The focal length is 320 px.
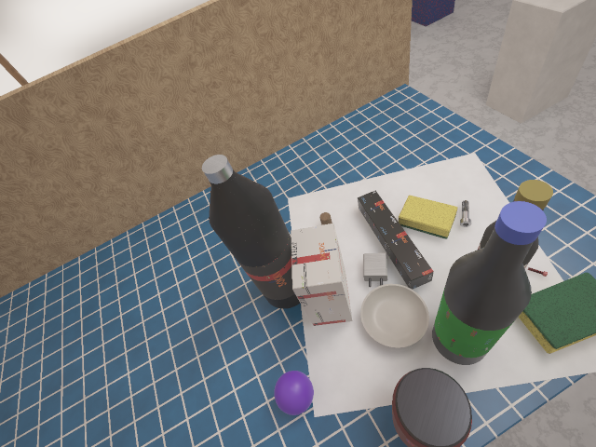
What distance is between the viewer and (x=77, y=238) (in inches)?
29.30

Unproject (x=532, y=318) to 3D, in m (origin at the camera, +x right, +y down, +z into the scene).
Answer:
(0.325, 0.131, 0.447)

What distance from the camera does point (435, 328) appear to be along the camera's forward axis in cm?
45.4

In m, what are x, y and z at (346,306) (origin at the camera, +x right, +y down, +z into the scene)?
(0.073, 0.125, 0.483)

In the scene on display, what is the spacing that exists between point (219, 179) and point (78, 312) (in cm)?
54.5

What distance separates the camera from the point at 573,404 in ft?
3.191

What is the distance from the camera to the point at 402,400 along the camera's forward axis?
339mm

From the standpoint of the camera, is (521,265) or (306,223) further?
(306,223)

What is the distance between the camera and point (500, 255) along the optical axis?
10.68 inches

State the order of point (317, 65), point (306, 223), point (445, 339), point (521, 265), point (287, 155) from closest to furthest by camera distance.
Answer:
point (521, 265) < point (445, 339) < point (306, 223) < point (317, 65) < point (287, 155)

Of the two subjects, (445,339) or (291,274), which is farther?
(291,274)

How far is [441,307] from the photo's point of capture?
1.291 ft

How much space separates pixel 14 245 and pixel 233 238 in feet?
1.969

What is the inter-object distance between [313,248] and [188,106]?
1.378 ft

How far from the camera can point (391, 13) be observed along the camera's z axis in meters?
0.727

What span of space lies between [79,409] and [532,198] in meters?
0.737

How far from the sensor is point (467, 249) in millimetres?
560

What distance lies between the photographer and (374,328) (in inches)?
20.08

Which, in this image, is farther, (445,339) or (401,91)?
(401,91)

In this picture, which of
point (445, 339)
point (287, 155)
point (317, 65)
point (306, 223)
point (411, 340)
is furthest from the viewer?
point (287, 155)

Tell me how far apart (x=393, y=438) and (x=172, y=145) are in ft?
2.172

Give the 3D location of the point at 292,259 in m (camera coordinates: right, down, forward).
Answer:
(-0.007, 0.051, 0.455)

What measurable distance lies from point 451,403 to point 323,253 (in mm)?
221
